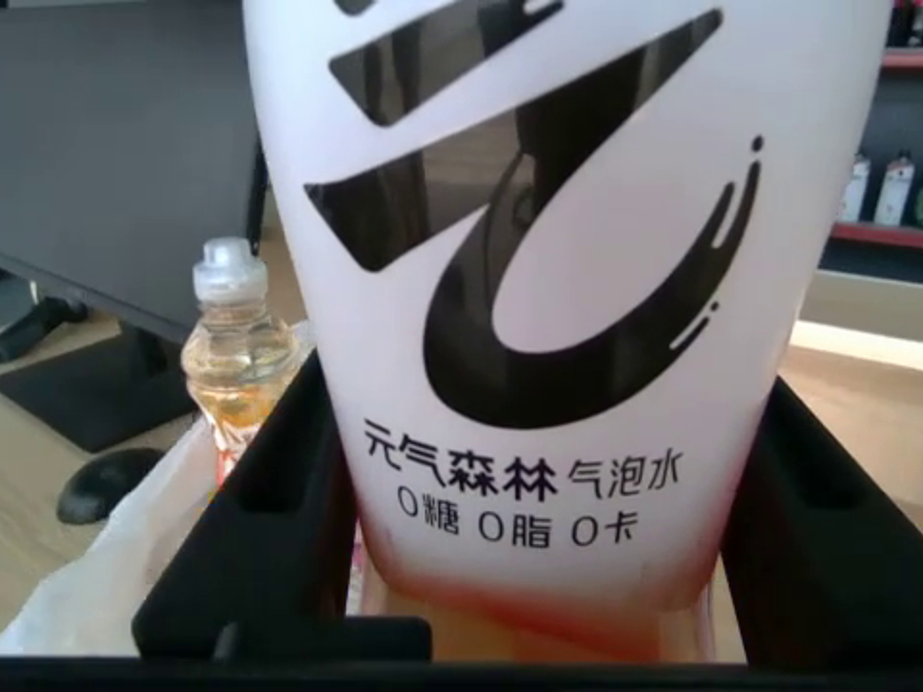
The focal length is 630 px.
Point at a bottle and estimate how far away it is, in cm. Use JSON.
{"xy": [239, 354], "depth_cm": 33.6}
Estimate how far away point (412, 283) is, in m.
0.063
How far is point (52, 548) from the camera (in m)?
0.446
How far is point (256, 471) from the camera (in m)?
0.085
